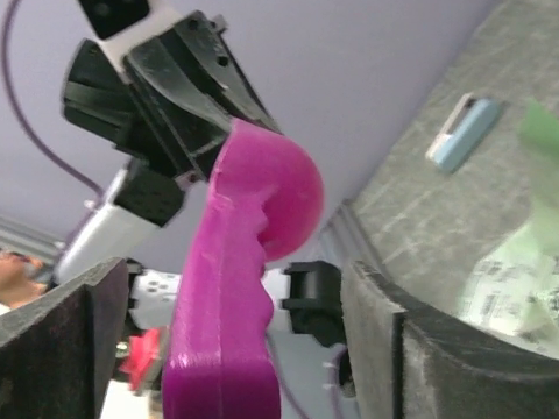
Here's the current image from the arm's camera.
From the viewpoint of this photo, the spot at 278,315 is 61 centimeters away.
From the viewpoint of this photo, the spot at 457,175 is 68 centimeters away.
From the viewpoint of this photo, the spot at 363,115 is 83 centimeters away.
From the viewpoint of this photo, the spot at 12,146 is 77 centimeters away.
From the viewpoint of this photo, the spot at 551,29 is 63 centimeters away.
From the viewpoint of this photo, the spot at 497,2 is 75 centimeters away.
